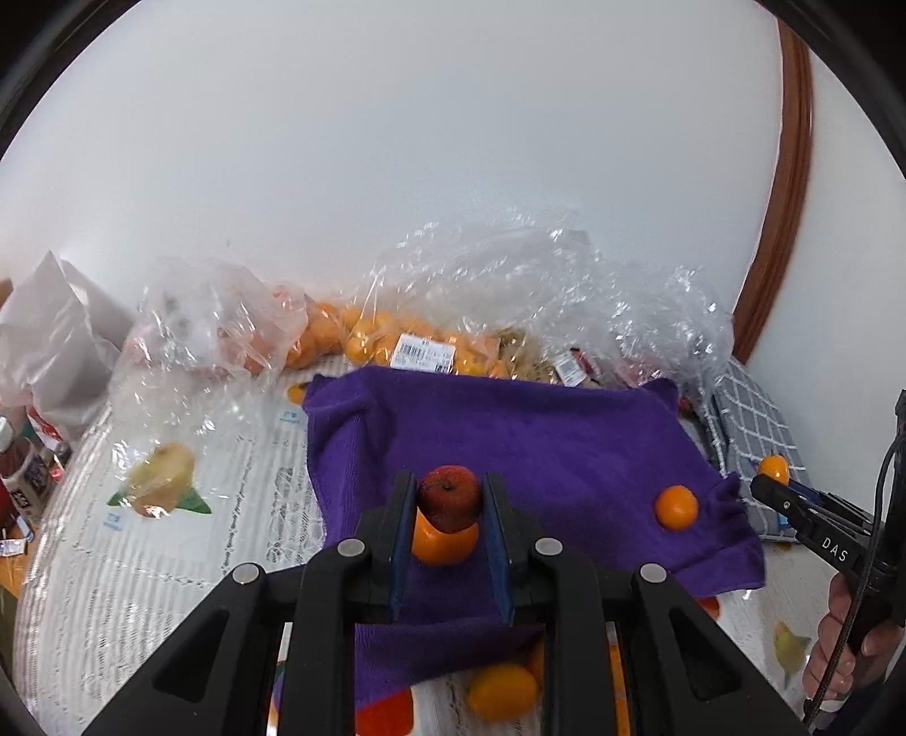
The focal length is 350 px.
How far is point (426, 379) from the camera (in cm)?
29.1
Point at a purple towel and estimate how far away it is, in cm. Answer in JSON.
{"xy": [586, 461], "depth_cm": 29.1}
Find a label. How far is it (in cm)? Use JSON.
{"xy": [417, 354], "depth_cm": 33.6}
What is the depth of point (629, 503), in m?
0.257
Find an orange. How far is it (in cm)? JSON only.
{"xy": [674, 507], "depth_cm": 23.0}
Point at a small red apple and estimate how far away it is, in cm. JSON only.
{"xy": [448, 491], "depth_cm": 10.9}
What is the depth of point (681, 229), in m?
0.415
